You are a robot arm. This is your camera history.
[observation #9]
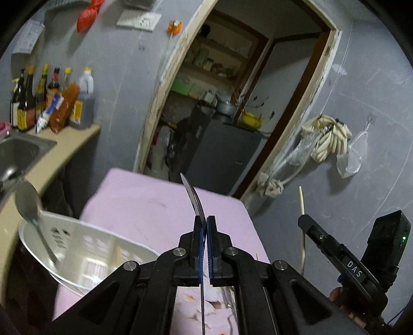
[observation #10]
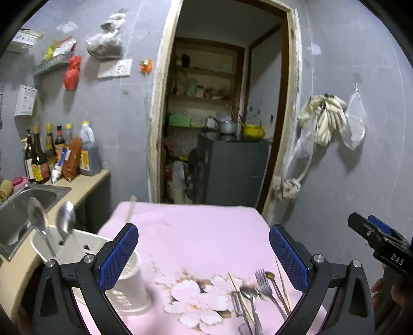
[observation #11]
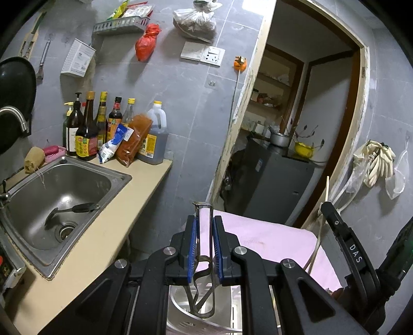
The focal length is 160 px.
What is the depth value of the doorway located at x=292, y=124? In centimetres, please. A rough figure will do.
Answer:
164 centimeters.
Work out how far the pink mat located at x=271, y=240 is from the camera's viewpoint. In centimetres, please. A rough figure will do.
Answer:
40 centimeters.
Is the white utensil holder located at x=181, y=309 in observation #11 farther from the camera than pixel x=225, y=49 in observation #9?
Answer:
No.
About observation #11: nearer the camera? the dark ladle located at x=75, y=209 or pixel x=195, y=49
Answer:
The dark ladle located at x=75, y=209.
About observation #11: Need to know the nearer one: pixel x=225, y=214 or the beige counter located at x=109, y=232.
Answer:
The beige counter located at x=109, y=232.
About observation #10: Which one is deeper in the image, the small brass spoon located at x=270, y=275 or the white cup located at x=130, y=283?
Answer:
The small brass spoon.
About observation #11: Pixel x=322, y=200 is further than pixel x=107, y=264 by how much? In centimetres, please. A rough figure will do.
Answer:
57 centimeters.
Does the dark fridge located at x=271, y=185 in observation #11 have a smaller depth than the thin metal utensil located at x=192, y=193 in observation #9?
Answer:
No.
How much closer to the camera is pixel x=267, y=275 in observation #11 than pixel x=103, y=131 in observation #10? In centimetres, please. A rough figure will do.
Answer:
56 centimeters.
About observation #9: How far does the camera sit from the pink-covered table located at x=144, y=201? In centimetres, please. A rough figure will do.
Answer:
37 centimeters.
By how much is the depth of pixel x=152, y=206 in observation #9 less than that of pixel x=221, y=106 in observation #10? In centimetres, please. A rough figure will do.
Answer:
155 centimeters.
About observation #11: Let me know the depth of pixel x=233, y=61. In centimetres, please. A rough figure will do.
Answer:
51 centimeters.
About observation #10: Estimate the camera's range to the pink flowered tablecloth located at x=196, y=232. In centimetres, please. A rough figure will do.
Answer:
39 centimeters.
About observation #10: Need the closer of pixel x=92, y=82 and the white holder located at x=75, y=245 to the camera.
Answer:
The white holder located at x=75, y=245.
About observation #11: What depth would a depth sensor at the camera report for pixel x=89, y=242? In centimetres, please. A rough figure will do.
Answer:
24 centimeters.
